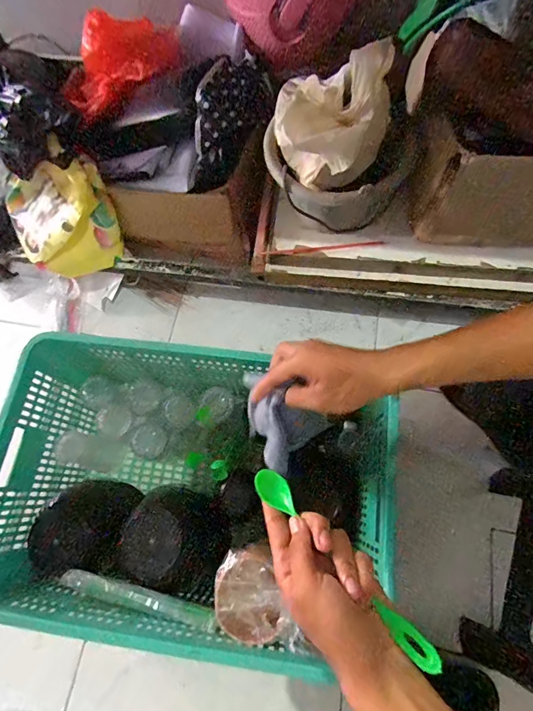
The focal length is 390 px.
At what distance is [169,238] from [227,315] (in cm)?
22.0

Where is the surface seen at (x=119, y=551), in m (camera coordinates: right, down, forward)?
(-0.261, 0.347, 0.683)

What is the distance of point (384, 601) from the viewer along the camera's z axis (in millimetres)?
301

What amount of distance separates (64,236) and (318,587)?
0.761 m

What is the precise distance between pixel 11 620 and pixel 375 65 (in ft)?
2.866

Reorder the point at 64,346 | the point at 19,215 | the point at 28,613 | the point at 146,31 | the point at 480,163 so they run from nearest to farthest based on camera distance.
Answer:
the point at 28,613
the point at 480,163
the point at 64,346
the point at 146,31
the point at 19,215

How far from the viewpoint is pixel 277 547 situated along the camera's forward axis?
1.106ft

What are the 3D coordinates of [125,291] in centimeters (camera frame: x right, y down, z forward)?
(-36.0, -16.3, 98.4)

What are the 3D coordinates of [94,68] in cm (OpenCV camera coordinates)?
(-33.4, -55.8, 75.1)

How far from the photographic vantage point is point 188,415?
29.97 inches

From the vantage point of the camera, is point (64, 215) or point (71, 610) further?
point (64, 215)

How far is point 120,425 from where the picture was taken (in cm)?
76.3

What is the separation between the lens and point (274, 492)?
0.367m

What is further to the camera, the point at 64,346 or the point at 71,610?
the point at 64,346

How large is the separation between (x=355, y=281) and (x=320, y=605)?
2.044 feet

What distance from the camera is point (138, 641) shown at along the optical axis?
19.41 inches

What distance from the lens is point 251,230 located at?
2.775 ft

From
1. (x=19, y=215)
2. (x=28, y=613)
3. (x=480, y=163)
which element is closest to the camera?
(x=28, y=613)

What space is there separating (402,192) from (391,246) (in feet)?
0.384

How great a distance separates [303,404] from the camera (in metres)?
0.389

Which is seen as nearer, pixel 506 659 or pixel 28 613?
pixel 28 613

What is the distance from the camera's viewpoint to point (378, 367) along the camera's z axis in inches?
14.24

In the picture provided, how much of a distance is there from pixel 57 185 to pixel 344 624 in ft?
2.830
